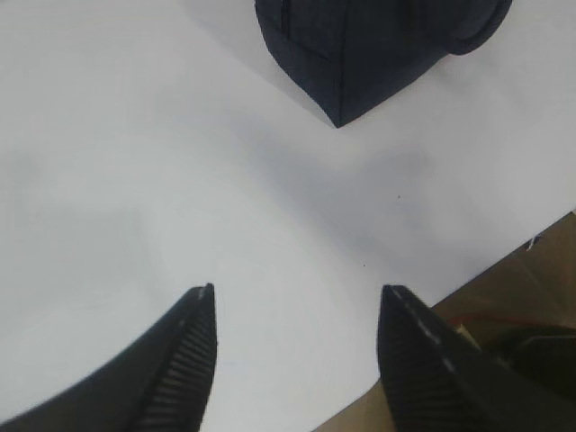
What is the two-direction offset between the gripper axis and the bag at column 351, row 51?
4.6 centimetres to the right; 5.7 centimetres up

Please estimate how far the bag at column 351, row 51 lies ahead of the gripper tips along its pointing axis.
approximately 26.9 centimetres

